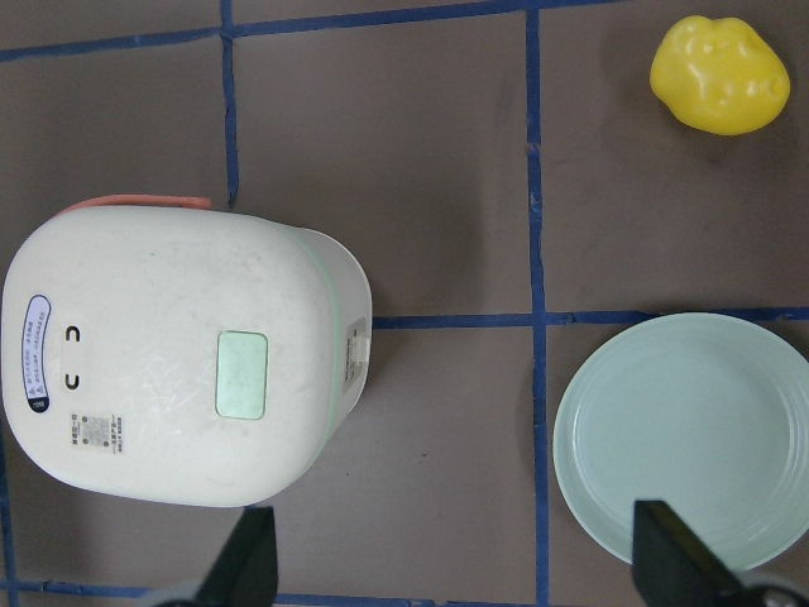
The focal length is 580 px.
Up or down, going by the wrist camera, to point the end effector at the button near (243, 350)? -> up
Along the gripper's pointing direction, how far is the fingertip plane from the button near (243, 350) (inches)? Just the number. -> 5.6
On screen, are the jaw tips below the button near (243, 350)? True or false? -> True.
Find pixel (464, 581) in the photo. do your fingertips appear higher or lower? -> Higher.
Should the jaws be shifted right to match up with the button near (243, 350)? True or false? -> False.
